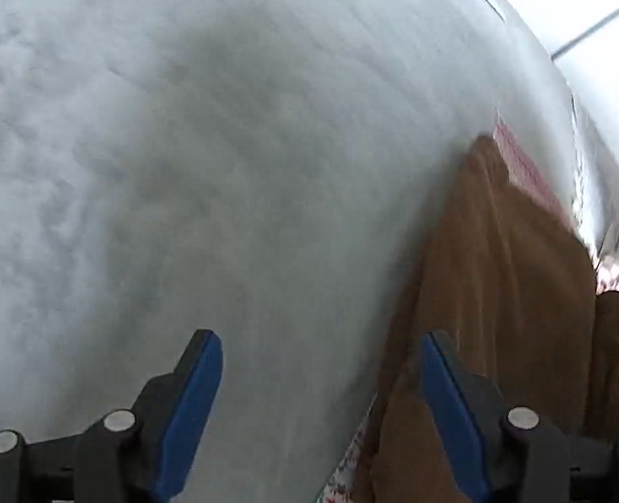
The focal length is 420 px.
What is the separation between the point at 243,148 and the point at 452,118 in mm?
295

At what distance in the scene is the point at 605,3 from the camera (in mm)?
1345

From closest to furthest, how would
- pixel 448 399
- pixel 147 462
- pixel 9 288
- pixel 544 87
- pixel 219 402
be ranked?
1. pixel 147 462
2. pixel 448 399
3. pixel 9 288
4. pixel 219 402
5. pixel 544 87

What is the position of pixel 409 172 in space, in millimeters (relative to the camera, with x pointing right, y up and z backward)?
(86, 68, -344)

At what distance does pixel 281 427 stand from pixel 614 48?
7.338ft

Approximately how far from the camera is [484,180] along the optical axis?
12.72 inches

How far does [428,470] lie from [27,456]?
0.604 feet

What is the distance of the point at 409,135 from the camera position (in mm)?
364

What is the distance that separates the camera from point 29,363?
143 mm

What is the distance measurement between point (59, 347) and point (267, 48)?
0.816ft

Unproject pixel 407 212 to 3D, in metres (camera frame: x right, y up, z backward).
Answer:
(0.079, 0.031, -0.325)

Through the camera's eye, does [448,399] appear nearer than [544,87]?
Yes

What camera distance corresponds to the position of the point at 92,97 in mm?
190

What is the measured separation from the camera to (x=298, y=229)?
0.253 meters

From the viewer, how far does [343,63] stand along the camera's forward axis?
0.341 metres

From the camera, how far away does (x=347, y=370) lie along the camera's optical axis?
0.242 m

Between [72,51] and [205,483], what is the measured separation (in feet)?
0.772

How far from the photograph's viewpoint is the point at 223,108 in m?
0.245

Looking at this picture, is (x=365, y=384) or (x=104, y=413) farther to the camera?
(x=365, y=384)

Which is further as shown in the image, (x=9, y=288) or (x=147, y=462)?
(x=9, y=288)

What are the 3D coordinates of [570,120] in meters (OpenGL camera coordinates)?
(0.673, 0.333, -0.875)

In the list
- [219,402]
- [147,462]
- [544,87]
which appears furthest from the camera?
[544,87]

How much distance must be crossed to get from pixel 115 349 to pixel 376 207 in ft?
0.681
